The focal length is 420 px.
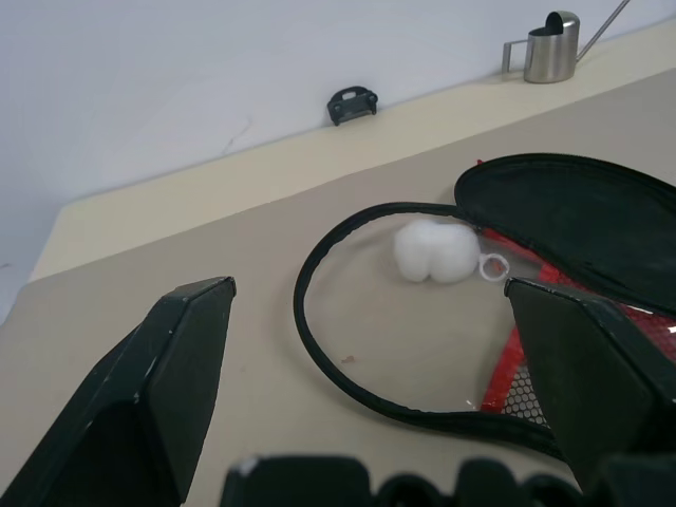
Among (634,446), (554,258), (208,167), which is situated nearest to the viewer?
(634,446)

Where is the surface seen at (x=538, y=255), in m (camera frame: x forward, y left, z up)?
(0.303, -0.146, 0.002)

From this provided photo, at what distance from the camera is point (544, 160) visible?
0.422m

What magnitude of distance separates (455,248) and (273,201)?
26.0 centimetres

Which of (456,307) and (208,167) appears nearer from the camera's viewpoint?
(456,307)

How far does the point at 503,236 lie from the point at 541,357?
25.1 centimetres

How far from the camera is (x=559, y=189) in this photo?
38.1cm

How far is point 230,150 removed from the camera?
68.8cm

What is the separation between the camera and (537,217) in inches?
13.96

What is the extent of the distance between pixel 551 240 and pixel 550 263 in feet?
0.132

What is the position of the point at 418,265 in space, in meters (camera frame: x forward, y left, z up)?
(0.319, -0.062, -0.006)

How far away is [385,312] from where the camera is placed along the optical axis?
1.007 ft

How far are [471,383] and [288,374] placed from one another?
0.116 meters

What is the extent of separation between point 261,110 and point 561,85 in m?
0.457

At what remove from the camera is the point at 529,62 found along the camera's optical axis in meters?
0.624

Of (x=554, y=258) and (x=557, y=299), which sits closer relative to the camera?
(x=557, y=299)

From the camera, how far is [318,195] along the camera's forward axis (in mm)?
481

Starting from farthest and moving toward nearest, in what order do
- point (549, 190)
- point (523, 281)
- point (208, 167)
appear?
point (208, 167)
point (549, 190)
point (523, 281)

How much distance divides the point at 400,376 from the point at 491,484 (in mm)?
218

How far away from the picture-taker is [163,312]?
72 mm

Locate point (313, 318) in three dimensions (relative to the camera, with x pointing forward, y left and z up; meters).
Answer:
(0.316, 0.018, -0.046)

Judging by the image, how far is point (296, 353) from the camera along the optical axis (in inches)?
11.52

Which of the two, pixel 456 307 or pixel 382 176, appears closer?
pixel 456 307
